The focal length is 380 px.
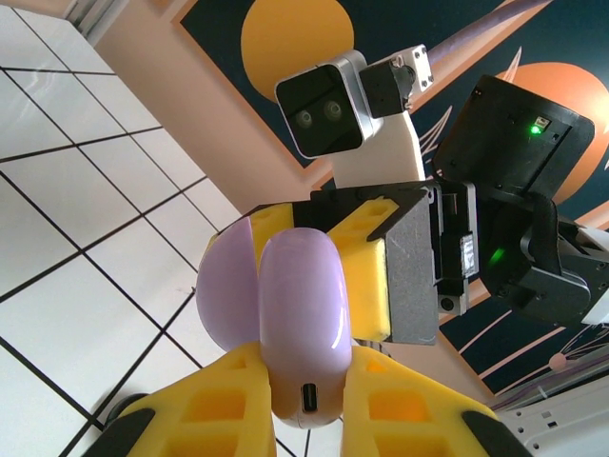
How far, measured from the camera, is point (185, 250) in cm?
44.1

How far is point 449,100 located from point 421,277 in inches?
20.81

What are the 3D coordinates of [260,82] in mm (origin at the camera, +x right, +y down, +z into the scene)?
(-69, -242, 613)

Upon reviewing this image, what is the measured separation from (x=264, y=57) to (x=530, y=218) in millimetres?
498

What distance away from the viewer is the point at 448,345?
0.73 metres

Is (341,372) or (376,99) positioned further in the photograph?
(376,99)

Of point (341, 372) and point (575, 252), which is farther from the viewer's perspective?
point (575, 252)

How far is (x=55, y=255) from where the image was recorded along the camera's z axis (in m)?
0.30

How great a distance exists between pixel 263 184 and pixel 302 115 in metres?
0.49

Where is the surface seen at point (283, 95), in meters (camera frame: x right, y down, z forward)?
(-0.010, -0.066, 0.185)

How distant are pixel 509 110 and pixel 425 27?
16.87 inches

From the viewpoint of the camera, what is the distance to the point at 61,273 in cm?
29.9

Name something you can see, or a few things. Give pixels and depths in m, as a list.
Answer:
- lilac case [290,325]: 0.076 m

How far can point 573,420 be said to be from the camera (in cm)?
36.6

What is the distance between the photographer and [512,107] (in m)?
0.20

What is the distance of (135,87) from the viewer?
0.64 m

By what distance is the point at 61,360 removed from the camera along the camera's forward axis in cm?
26.0

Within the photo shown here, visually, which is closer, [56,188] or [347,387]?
[347,387]
